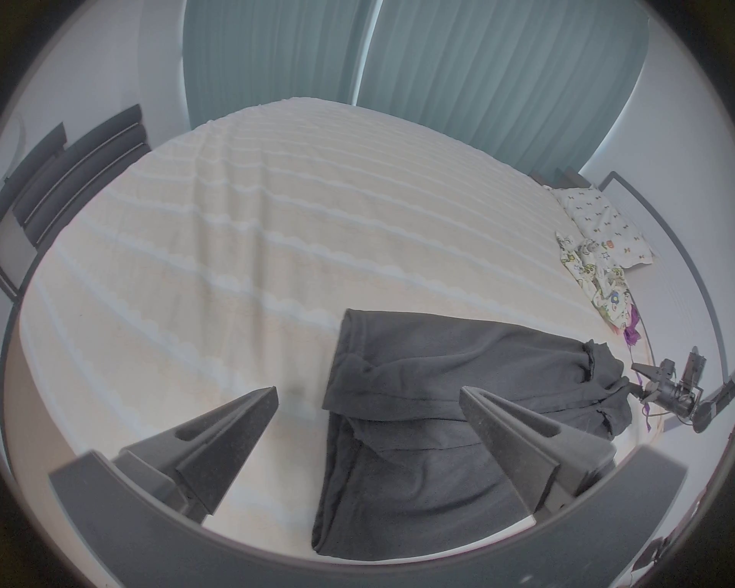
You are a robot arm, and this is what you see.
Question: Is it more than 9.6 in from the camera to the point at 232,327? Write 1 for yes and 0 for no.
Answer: 0

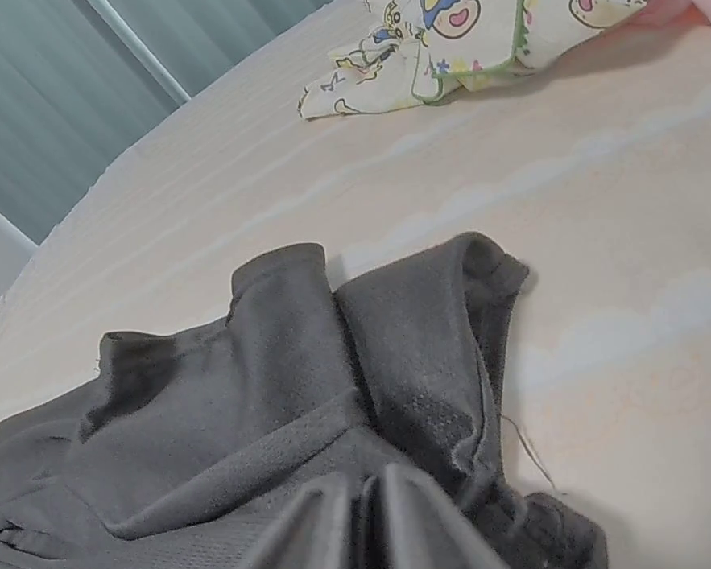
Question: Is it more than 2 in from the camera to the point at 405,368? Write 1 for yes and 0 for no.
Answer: 1

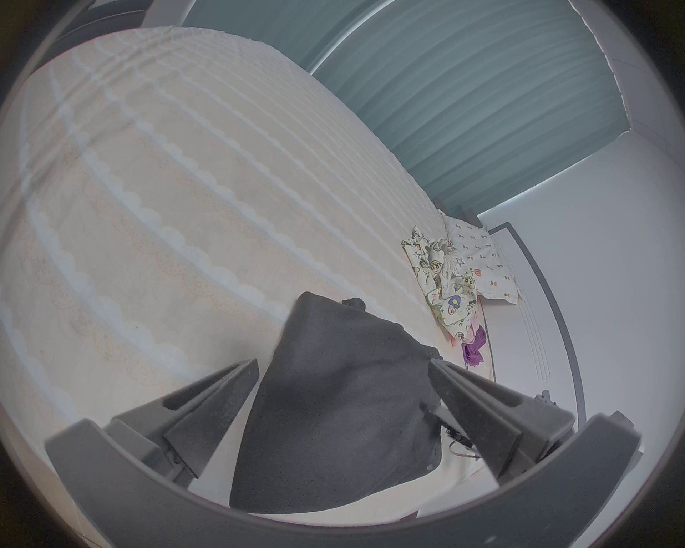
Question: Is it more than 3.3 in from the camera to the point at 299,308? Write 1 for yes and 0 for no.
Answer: 1

